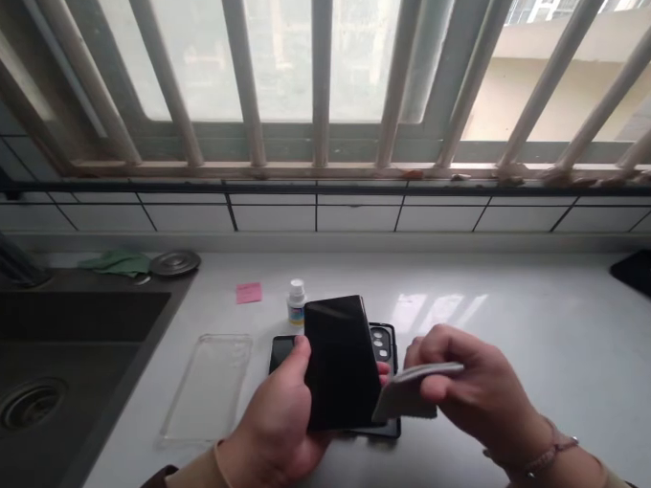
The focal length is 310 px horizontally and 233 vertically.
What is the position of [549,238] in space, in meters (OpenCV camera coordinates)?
(0.422, -0.014, 0.588)

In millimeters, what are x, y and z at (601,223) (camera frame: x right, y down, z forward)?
(528, -54, 597)

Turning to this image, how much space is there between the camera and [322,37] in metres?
0.349

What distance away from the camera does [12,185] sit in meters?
0.480

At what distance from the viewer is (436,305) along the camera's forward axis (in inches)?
20.29

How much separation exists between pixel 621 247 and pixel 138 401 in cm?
84.9

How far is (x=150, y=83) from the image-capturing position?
16.840ft

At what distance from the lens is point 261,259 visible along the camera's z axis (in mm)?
593

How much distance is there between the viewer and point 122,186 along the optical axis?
0.490 m

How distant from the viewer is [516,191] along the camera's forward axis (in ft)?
1.700

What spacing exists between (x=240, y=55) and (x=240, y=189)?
239 mm

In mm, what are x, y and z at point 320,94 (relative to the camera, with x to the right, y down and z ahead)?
(-7, -268, 399)

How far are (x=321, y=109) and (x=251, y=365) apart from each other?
46.5 centimetres

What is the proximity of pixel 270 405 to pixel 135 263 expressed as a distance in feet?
1.388

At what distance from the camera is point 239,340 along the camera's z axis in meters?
0.430

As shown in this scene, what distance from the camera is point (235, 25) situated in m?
0.346

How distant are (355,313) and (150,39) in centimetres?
49.6

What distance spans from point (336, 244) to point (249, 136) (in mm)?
286
